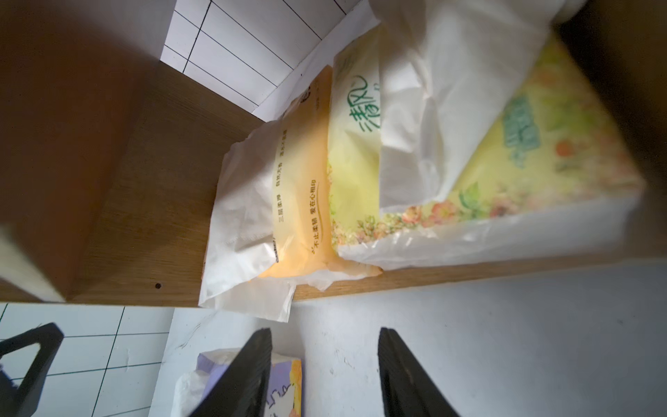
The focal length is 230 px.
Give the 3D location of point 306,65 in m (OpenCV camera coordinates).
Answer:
(-0.031, -0.216, 0.379)

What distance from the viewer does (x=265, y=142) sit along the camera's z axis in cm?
18.1

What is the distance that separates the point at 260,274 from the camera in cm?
14.4

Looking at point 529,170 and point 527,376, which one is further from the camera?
point 527,376

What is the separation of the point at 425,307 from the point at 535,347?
4.9 centimetres

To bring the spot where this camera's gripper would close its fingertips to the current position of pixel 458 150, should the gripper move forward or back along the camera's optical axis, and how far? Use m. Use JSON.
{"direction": "back", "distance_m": 0.024}

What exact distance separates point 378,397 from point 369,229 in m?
0.113

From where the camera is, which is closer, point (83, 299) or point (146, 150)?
point (83, 299)

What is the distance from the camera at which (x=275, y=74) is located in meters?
0.488

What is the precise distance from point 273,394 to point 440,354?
124 millimetres

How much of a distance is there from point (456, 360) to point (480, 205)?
0.093 meters

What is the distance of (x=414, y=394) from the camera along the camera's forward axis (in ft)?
0.205

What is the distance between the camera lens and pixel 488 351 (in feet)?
0.364

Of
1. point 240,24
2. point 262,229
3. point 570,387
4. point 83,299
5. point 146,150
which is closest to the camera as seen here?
point 570,387

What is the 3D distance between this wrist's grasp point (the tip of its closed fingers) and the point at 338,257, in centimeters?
3.4

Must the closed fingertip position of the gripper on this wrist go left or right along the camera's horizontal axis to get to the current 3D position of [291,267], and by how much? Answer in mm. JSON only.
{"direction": "left", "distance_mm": 20}

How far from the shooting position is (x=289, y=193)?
137 millimetres

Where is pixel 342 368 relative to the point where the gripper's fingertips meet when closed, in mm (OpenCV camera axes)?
(11, 58, 74)

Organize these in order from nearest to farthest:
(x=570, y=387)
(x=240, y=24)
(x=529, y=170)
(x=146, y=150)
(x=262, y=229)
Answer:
1. (x=529, y=170)
2. (x=570, y=387)
3. (x=262, y=229)
4. (x=146, y=150)
5. (x=240, y=24)

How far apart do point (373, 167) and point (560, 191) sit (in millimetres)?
57

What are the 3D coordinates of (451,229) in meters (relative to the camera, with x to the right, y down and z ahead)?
(0.039, 0.006, 0.073)

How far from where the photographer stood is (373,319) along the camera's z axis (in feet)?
0.529

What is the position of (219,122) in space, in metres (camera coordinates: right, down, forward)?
(-0.153, -0.116, 0.336)

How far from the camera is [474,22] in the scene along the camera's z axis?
0.071 m

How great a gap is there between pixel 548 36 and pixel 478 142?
31 mm

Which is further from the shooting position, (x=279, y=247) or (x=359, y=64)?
(x=279, y=247)

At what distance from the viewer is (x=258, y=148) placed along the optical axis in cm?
18.6
